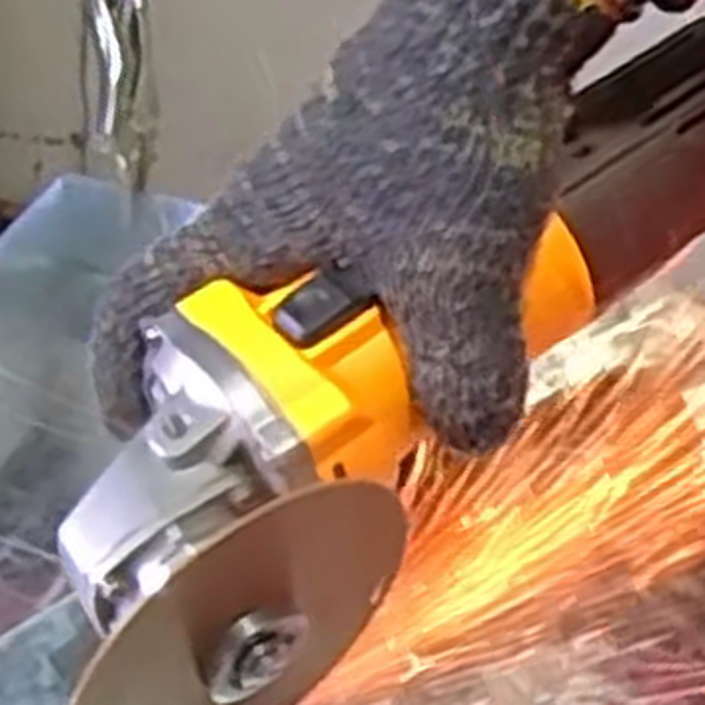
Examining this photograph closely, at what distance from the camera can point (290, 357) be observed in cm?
38.2

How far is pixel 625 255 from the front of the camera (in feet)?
1.39

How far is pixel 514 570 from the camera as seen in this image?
0.45 m

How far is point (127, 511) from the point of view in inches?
14.38

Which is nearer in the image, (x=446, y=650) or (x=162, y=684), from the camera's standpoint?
(x=162, y=684)

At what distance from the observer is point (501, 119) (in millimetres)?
368

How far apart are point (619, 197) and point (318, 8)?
1081 millimetres

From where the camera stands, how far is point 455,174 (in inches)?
14.38

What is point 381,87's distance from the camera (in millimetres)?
378

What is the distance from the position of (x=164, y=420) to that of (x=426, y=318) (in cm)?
7.2

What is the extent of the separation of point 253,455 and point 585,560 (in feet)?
0.44

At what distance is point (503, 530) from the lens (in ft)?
1.48

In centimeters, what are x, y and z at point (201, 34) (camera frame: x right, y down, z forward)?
(-15.2, -32.1, 147.0)

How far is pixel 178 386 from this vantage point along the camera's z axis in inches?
14.89

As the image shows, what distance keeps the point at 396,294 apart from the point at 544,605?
11.8 cm

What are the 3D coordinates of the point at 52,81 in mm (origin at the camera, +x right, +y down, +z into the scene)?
(-328, -295, 1582)

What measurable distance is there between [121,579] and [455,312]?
0.11m

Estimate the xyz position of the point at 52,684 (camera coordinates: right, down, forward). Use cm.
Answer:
(-8.6, 9.5, 41.5)

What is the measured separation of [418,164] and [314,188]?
3.1cm
